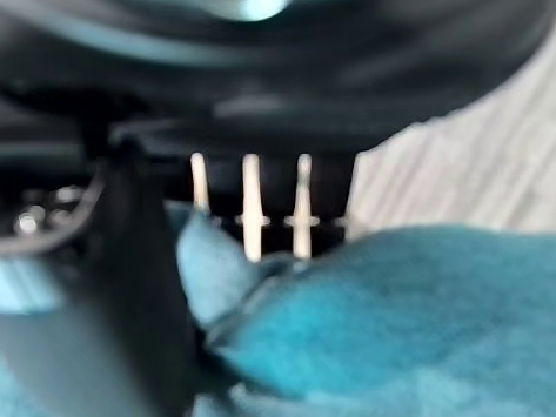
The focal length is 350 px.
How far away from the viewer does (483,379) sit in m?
0.085

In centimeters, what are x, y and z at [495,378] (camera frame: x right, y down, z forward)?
(5.3, 4.1, 8.5)

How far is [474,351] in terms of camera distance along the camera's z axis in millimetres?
88

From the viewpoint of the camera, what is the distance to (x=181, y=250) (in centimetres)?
11.7

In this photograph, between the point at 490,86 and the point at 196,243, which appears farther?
the point at 196,243

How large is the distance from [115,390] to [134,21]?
0.218 feet

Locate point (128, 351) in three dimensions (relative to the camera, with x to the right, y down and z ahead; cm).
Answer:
(-2.9, 2.8, 6.7)

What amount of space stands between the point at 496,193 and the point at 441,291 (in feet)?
2.838

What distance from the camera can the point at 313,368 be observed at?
0.089 meters

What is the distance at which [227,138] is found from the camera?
0.225ft

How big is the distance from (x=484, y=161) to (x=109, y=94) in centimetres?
97.7

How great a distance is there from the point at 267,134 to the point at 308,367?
0.195ft

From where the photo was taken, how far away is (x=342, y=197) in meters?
0.131

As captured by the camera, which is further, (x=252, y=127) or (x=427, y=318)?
(x=427, y=318)

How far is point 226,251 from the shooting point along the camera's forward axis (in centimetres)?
11.8

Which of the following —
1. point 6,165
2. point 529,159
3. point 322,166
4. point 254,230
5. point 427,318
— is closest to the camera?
point 6,165

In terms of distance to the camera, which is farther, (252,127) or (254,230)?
(254,230)

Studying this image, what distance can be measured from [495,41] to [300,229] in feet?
0.299

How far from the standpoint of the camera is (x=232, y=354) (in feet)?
0.298

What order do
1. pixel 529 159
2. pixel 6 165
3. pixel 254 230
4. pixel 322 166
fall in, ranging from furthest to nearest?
pixel 529 159, pixel 254 230, pixel 322 166, pixel 6 165

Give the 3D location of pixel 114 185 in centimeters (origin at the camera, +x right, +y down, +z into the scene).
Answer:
(-2.8, -0.4, 6.0)

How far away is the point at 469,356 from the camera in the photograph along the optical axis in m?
0.087

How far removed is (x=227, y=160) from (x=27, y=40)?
6.6 cm
